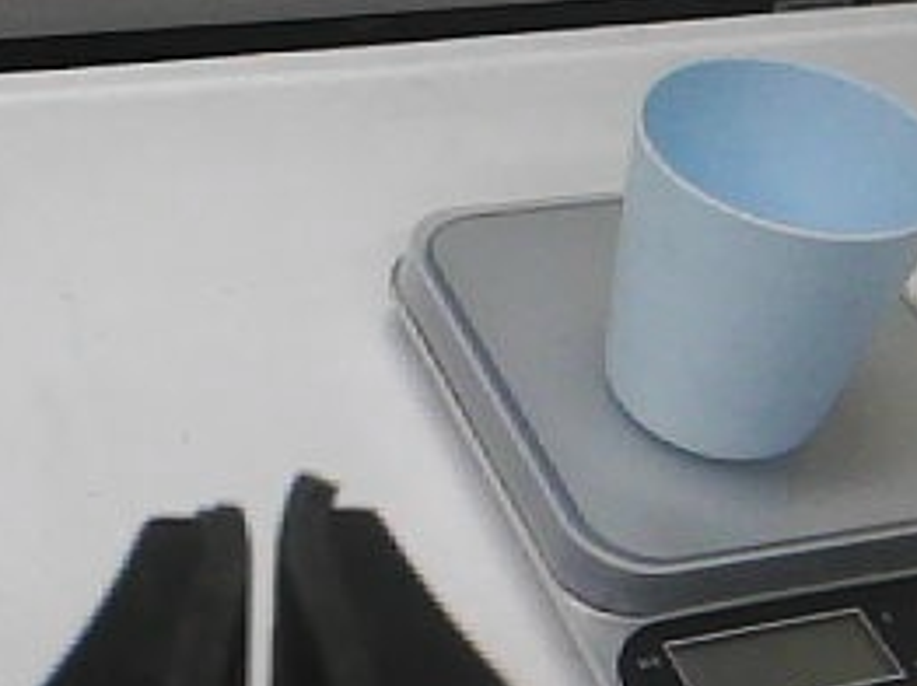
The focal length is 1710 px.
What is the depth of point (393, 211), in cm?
58.1
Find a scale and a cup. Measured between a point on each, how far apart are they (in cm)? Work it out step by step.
Scale: at (841, 617), depth ≈ 42.2 cm
Cup: at (789, 190), depth ≈ 44.8 cm
Difference in the image plane ≈ 10.5 cm
Depth difference = 44.8 - 42.2 = 2.6 cm
Total distance = √(difference in the image plane² + depth difference²) = √(10.5² + 2.6²) = 10.8 cm
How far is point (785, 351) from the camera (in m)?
0.41
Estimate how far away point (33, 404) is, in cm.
49.0
